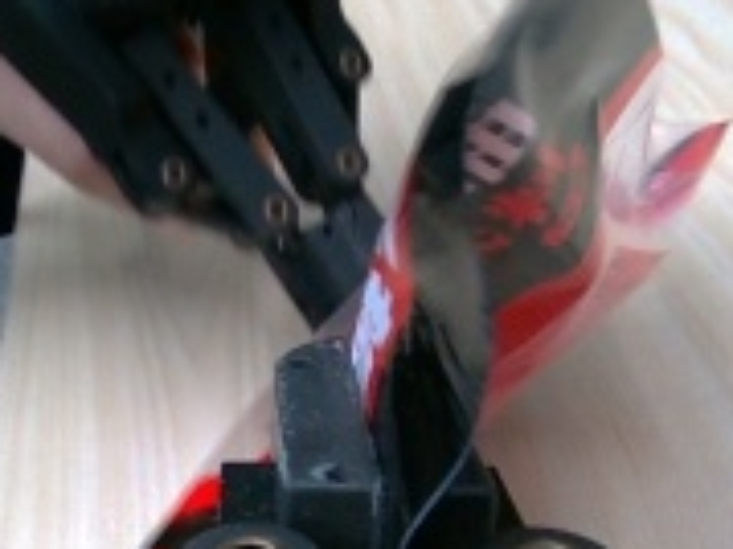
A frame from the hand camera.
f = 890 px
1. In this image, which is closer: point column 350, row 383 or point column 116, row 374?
point column 350, row 383
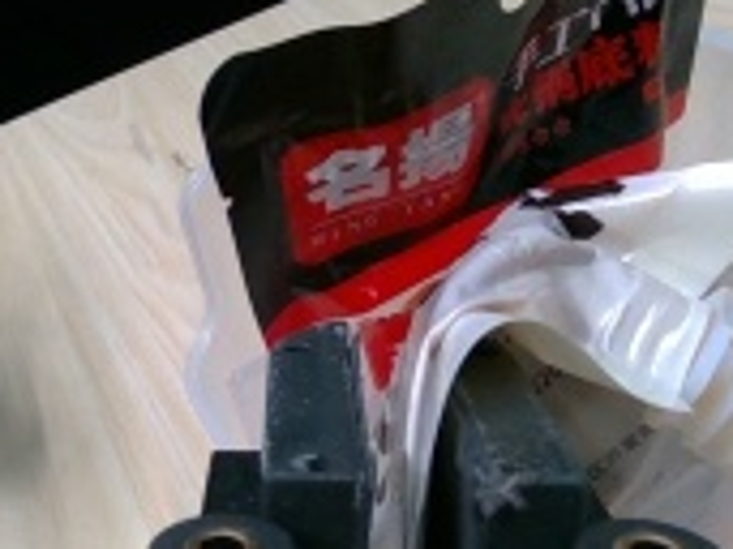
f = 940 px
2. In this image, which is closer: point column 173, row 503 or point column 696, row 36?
point column 696, row 36
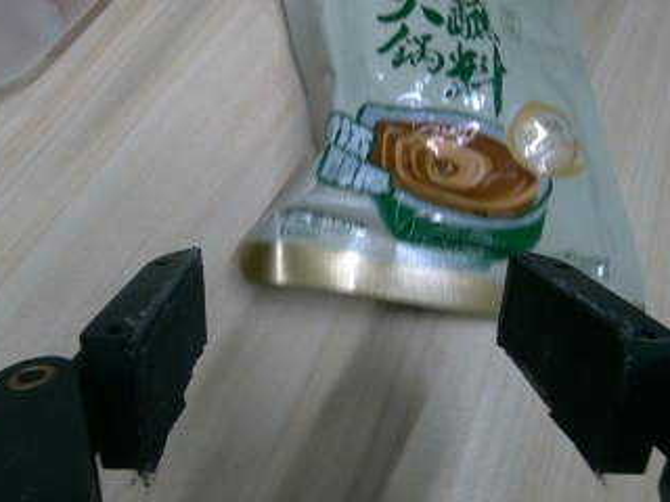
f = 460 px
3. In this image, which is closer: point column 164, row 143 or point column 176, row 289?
point column 176, row 289
